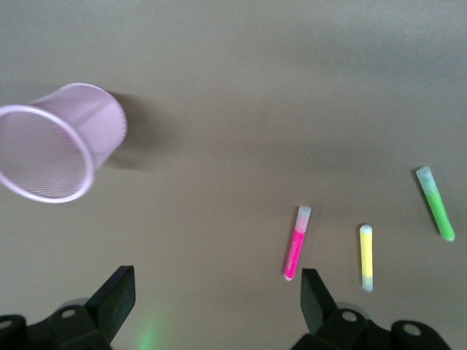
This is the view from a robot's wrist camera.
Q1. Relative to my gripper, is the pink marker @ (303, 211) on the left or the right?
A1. right

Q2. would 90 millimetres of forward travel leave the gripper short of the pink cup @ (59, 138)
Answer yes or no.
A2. yes

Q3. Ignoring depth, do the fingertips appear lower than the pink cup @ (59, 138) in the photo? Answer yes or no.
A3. yes

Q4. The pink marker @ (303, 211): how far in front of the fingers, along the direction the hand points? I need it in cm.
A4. 21

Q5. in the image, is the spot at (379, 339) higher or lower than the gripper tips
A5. lower

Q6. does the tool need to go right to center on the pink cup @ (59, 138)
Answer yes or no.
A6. no

